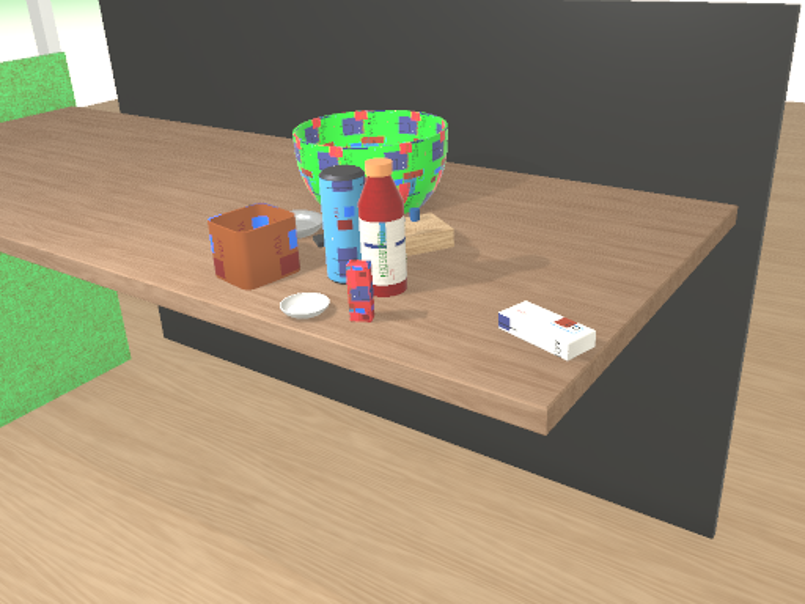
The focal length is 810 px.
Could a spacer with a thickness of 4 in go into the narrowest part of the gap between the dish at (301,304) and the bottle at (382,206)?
nope
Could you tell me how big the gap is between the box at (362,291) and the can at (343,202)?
3 in
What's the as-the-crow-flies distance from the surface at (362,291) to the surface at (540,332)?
8 in
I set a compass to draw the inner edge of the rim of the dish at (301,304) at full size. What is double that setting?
2 in
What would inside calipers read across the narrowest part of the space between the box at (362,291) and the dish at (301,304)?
1 in
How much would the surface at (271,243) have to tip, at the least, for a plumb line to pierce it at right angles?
90 degrees
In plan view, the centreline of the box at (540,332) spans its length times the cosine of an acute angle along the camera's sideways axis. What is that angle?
51 degrees
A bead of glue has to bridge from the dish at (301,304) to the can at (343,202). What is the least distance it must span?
2 in
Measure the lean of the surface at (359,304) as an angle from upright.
0 degrees
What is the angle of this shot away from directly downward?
64 degrees
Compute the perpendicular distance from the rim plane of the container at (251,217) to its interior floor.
3 in
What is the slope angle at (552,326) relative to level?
1 degree
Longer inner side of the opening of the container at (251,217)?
3 in
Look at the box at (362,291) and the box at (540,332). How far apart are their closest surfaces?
5 in
